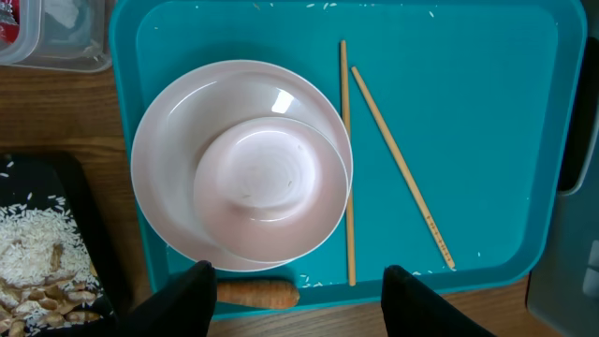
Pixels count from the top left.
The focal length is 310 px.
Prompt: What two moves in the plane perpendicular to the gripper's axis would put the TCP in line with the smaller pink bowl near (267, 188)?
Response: Left 30 mm and down 67 mm

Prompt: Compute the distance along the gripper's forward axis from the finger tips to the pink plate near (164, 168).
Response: 159 mm

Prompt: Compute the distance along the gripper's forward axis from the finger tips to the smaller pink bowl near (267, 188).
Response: 174 mm

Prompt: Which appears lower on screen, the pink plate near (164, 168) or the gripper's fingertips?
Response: The gripper's fingertips

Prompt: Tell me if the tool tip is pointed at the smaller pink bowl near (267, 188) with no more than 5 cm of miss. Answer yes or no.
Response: No

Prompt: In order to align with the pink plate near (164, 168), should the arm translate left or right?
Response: Left

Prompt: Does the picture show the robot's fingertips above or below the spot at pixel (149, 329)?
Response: Above

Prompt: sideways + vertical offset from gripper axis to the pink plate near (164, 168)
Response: Left 114 mm and down 40 mm

